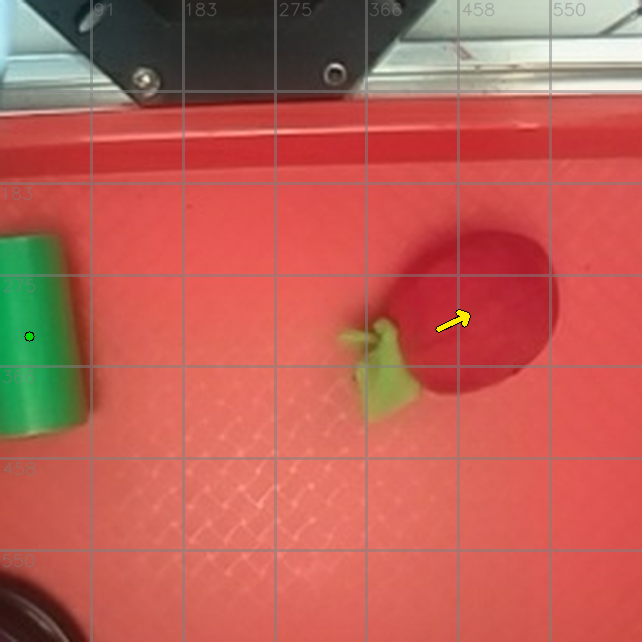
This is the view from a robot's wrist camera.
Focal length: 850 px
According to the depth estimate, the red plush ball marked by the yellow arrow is 25.7 centimetres from the camera.
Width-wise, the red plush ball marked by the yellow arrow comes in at 5.3 centimetres.
